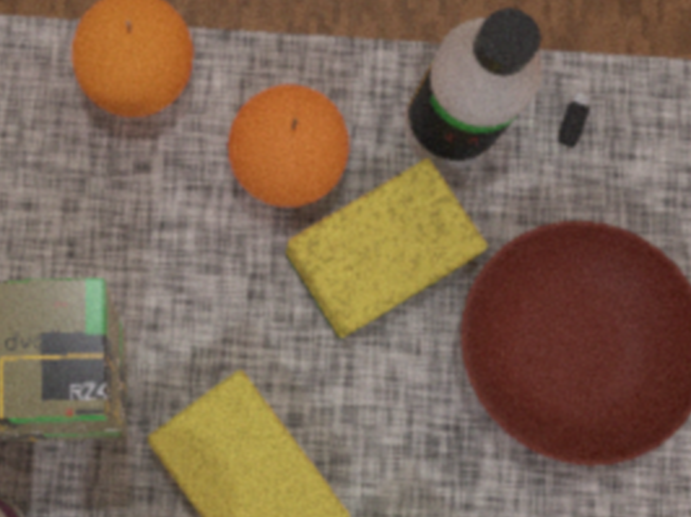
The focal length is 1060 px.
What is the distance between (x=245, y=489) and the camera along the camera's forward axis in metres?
0.556

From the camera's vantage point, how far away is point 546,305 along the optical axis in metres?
0.641

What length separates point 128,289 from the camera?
2.006 feet

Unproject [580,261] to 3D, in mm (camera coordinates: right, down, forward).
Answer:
(133, 2, 641)

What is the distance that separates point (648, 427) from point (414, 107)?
0.725 ft

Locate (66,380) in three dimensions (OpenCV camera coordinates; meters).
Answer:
(-0.118, 0.052, 0.437)

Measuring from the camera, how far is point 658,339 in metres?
0.638

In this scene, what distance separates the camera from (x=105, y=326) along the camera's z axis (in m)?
0.448

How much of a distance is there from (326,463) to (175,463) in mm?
95

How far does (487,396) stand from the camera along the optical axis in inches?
23.78

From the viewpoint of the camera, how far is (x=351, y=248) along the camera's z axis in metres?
0.606

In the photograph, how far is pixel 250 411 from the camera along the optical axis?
0.566 meters

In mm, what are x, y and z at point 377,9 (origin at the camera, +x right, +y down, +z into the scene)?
(42, -351, 1541)

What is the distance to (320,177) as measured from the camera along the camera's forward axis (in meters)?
0.591
